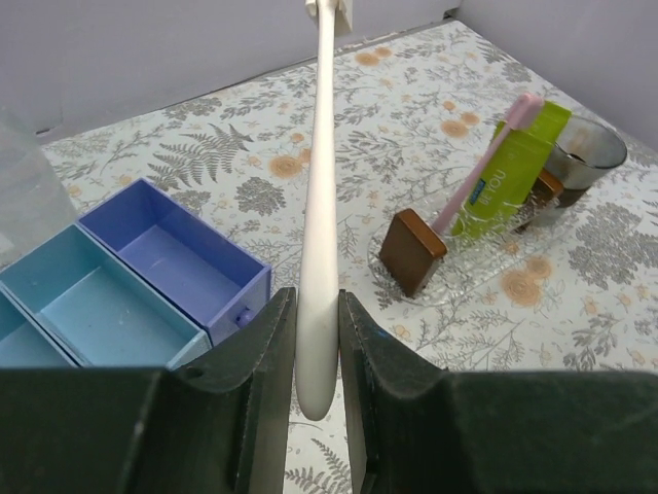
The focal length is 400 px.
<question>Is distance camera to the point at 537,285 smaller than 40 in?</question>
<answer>yes</answer>
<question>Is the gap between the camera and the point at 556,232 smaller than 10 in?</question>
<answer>no</answer>
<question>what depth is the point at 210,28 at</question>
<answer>Maybe 22 in.</answer>
